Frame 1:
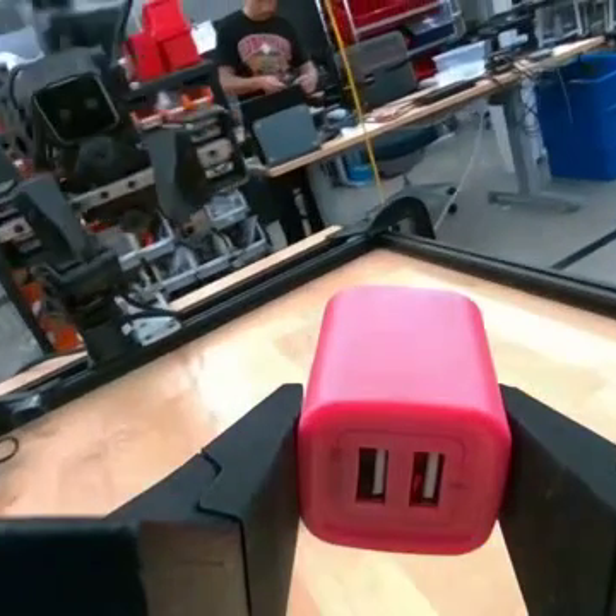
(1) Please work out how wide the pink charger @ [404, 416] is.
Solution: 3.0 cm
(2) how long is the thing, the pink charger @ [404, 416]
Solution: 4.8 cm
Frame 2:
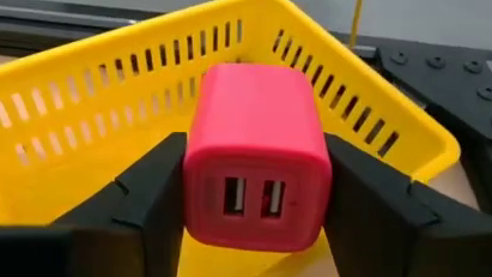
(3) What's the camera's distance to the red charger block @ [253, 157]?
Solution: 8.0 cm
